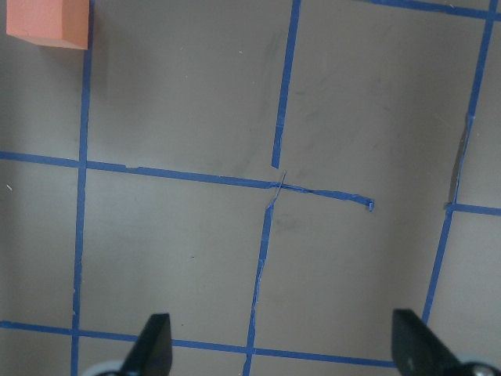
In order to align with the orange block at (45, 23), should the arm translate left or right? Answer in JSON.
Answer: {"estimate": "left"}
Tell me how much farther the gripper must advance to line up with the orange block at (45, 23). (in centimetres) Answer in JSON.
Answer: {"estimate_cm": 23.7}
